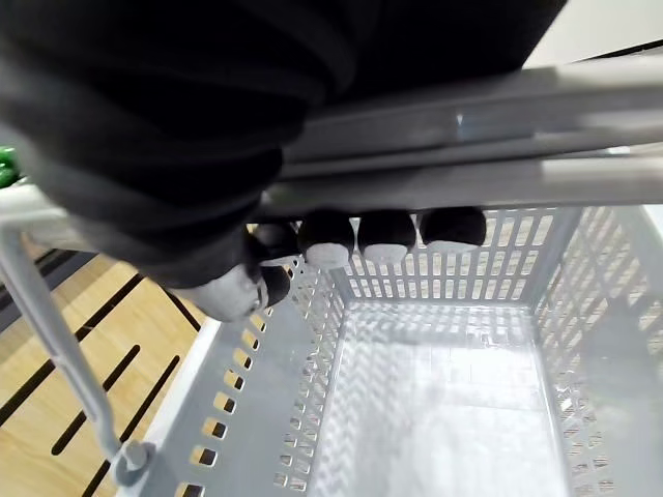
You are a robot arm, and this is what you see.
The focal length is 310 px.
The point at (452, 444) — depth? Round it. 29cm.
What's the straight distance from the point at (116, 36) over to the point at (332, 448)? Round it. 35cm.
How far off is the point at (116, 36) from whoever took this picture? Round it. 4cm.
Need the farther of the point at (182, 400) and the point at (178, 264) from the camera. The point at (182, 400).
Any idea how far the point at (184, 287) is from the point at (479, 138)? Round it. 7cm.
